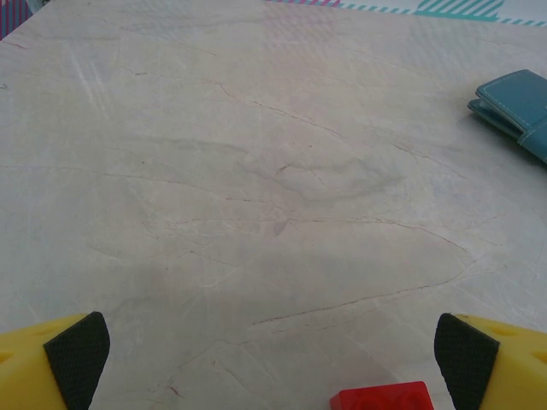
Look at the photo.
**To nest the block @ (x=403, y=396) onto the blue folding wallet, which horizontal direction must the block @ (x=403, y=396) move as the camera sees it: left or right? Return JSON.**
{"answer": "right"}

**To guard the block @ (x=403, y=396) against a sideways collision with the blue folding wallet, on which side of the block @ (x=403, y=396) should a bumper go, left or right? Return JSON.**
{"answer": "right"}

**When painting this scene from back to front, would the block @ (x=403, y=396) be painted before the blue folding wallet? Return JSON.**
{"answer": "no"}

